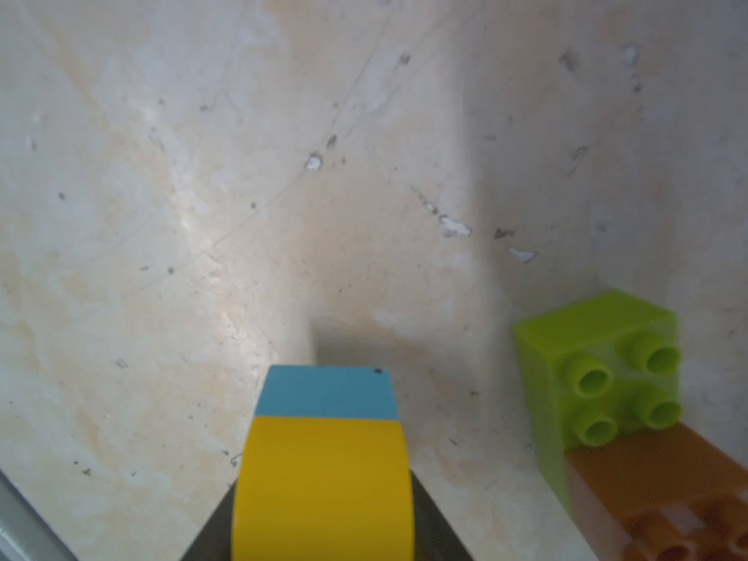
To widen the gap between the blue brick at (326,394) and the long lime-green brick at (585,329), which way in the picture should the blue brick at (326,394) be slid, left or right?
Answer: left
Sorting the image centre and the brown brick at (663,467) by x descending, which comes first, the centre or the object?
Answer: the object
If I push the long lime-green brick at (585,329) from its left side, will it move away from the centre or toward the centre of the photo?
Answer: away from the centre
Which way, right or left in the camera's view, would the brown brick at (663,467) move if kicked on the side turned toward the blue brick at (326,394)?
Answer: right
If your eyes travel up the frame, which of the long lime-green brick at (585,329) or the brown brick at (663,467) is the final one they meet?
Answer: the long lime-green brick
